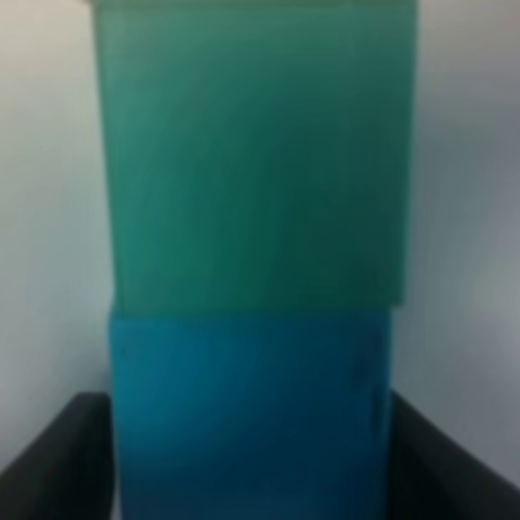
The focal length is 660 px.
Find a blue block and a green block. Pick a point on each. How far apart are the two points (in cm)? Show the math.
Blue block: at (249, 417), depth: about 11.6 cm
Green block: at (257, 116), depth: about 10.5 cm
Difference in the image plane: about 5.1 cm
Depth difference = 11.6 - 10.5 = 1.1 cm
Straight-line distance = sqrt(difference in the image plane^2 + depth difference^2) = sqrt(5.1^2 + 1.1^2) = 5.2 cm
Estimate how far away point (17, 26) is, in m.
0.12
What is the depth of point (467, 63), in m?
0.12
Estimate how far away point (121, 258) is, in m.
0.11
